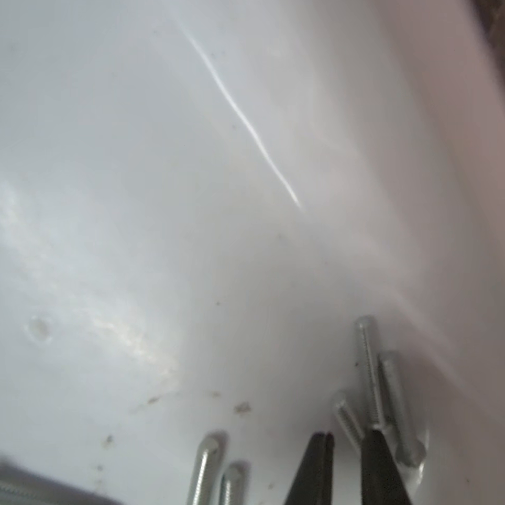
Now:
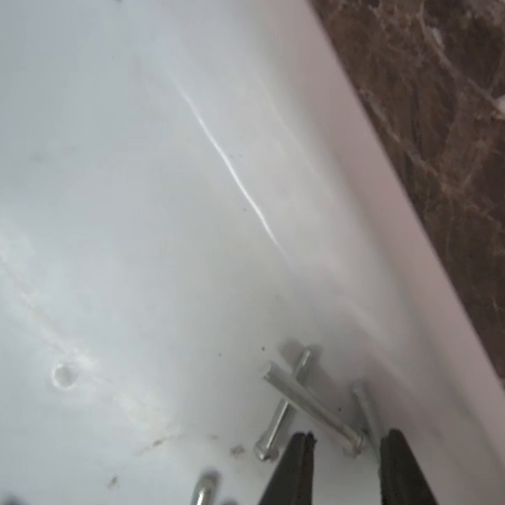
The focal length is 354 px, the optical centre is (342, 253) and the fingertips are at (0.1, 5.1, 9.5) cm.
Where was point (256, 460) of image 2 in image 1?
[264, 418]
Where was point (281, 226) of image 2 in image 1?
[281, 147]
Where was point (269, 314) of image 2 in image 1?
[271, 255]
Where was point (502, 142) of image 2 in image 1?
out of view
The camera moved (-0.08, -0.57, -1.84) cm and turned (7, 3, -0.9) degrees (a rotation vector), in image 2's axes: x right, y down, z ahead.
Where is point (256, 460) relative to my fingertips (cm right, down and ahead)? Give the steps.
Same point in image 1: (264, 418)
Lens distortion: small
Without the rotation = (264, 418) rotated by (-7, -3, 0.9) degrees = (235, 475)
Shift in x = 235 - 256 = -21 px
Pixels from centre = 235 - 342 = -107 px
Depth = (focal length · move right - pixels from centre · move ahead) / shift = (354 · (-0.08) - (-107) · (-1.84)) / (-21) = (-28.32 - 196.88) / (-21) = -225.2 / (-21) = 10.7 cm
Right of the camera ≈ -2.6 cm
Down from the camera ≈ 5.9 cm
Offset = (right, down, depth) - fingertips = (-2.6, 5.9, 10.7) - (0.1, 5.1, 9.5) = (-2.7, 0.8, 1.2) cm
Between the fingers? maybe
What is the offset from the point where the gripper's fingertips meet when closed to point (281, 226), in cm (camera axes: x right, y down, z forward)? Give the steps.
Same point in image 1: (281, 147)
Lens distortion: small, but non-square pixels can throw off triangulation
Depth ≈ 10.3 cm
Right of the camera = (x - centre x) · depth / focal length = (281 - 342) · 10.3 / 354 = -1.8 cm
Down from the camera = (y - centre y) · depth / focal length = (226 - 253) · 10.3 / 354 = -0.8 cm
Offset = (right, down, depth) - fingertips = (-1.8, -0.8, 10.3) - (0.1, 5.1, 9.5) = (-1.9, -5.9, 0.8) cm
Between the fingers? no
